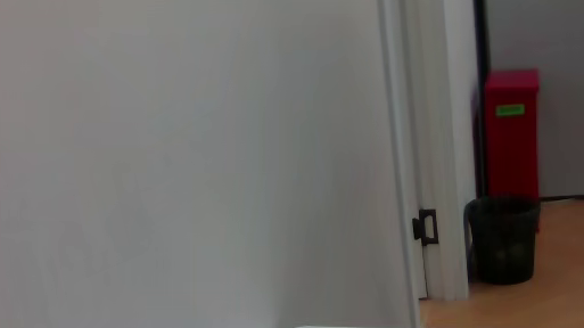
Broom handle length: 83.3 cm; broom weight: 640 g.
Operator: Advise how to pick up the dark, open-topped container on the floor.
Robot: Grip it by its upper rim and lift it straight up, keeping it upright.
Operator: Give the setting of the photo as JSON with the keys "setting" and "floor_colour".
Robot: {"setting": "indoors", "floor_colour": "light orange-brown"}
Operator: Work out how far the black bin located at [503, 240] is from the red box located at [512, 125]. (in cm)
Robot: 54 cm
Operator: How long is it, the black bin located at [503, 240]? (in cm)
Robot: 31 cm
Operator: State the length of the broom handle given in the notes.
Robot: 83.3 cm
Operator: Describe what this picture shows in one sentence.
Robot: A large, plain pale panel fills most of the view, with a white frame beside it and, to the right, a dark bin standing in front of a tall red box-like object on an orange-brown floor.
